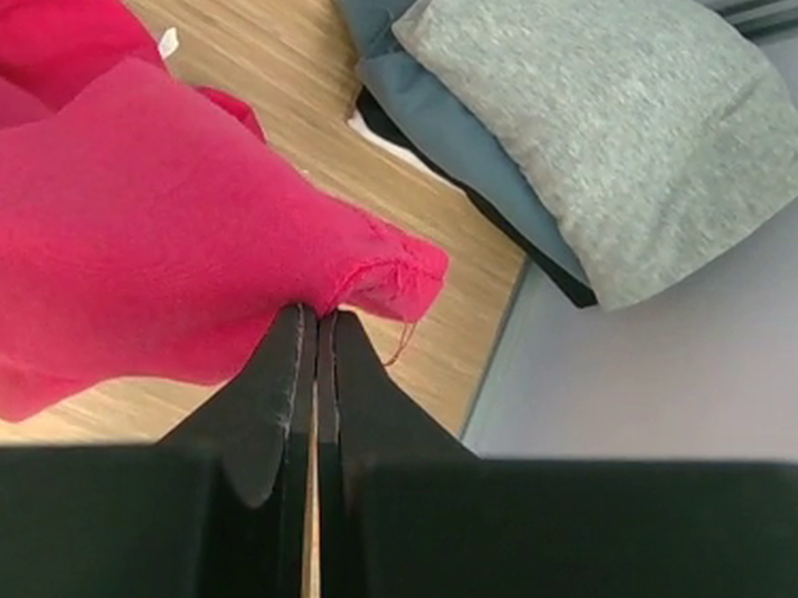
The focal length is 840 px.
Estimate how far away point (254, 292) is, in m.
0.152
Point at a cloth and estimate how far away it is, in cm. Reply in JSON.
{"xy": [650, 124], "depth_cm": 46.1}
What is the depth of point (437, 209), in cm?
58.5
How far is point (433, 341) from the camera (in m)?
0.580
